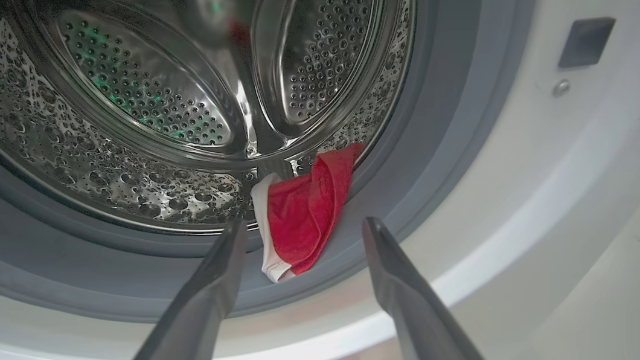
sensor-to-point at (319, 16) distance	425mm.
sensor-to-point at (6, 341) distance	147mm.
sensor-to-point at (278, 71) distance	457mm.
sensor-to-point at (338, 280) distance	197mm.
sensor-to-point at (291, 104) distance	486mm.
sensor-to-point at (446, 285) distance	181mm.
